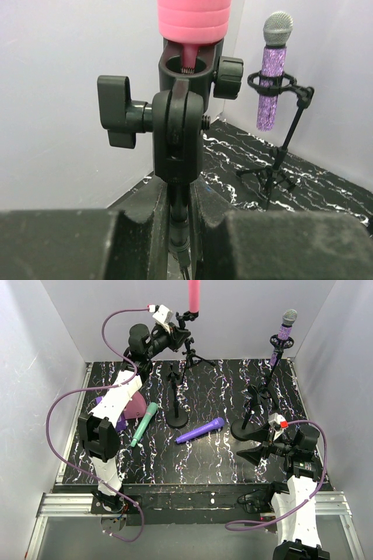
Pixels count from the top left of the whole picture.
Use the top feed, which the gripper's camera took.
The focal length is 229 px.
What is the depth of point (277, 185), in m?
0.608
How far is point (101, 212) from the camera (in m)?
0.034
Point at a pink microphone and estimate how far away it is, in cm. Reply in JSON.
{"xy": [194, 20], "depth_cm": 8.8}
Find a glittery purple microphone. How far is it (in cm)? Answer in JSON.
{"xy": [273, 62], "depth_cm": 43.1}
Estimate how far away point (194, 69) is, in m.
0.096
